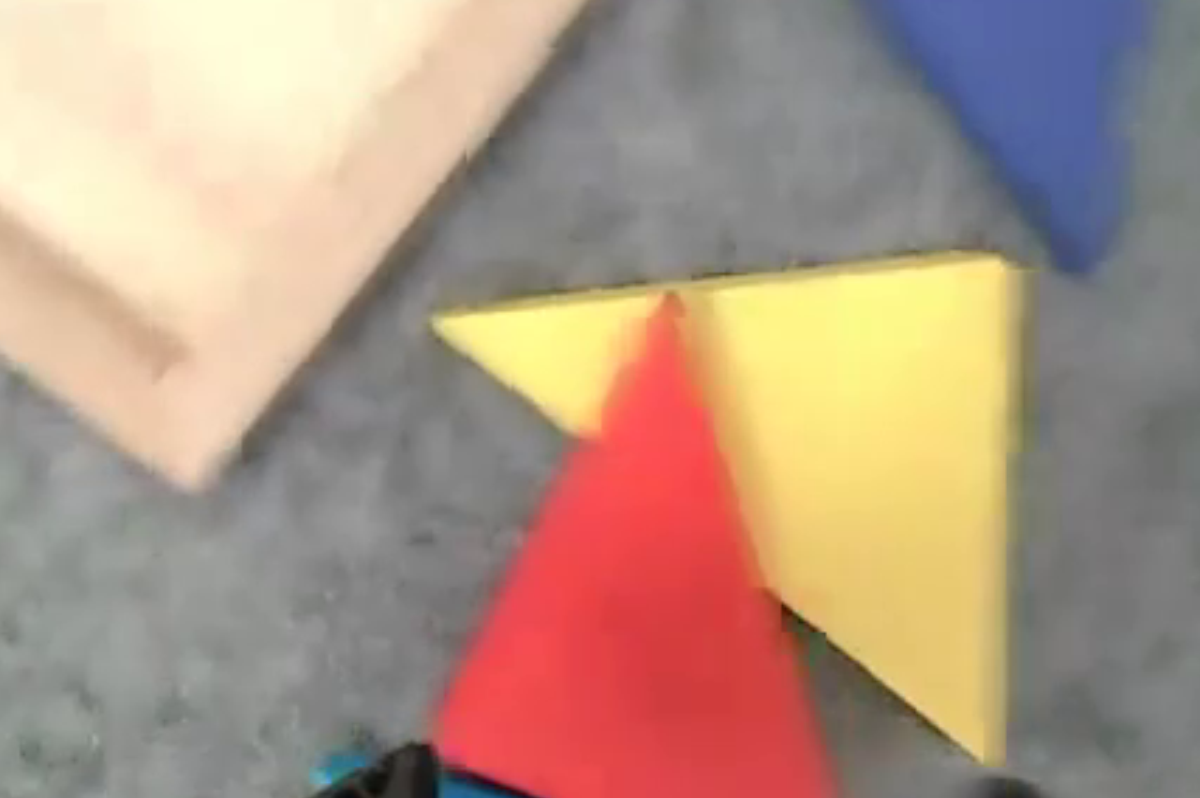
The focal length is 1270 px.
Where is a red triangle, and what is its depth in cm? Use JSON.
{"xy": [639, 647], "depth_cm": 16.6}
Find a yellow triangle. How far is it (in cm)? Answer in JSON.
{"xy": [878, 445], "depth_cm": 16.4}
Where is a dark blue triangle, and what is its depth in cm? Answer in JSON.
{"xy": [1018, 12], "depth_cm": 14.8}
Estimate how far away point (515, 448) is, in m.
0.17
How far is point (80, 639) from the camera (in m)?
0.17
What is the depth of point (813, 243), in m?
0.16
